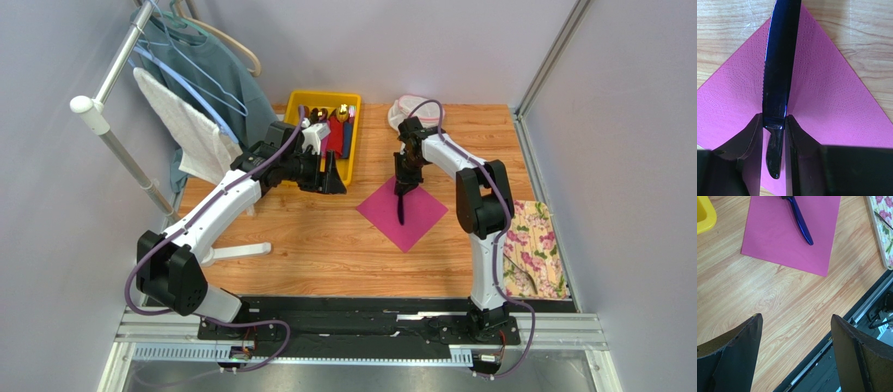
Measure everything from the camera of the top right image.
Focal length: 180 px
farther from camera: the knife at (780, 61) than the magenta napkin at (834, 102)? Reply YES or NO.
NO
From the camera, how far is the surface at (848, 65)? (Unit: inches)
4.7 inches
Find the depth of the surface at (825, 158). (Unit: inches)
1.3 inches
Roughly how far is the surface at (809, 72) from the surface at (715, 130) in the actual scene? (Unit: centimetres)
12.7 centimetres
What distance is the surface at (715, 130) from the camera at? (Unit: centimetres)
18.6 centimetres
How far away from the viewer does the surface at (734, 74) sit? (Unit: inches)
5.3 inches
